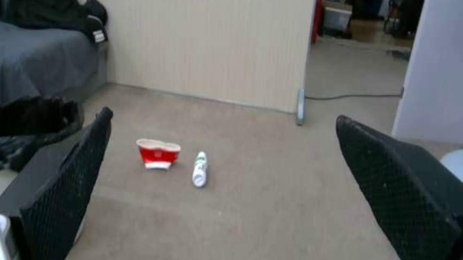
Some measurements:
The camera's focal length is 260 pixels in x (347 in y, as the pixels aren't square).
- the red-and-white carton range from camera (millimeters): 971
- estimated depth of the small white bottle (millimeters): 913
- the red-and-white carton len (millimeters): 142
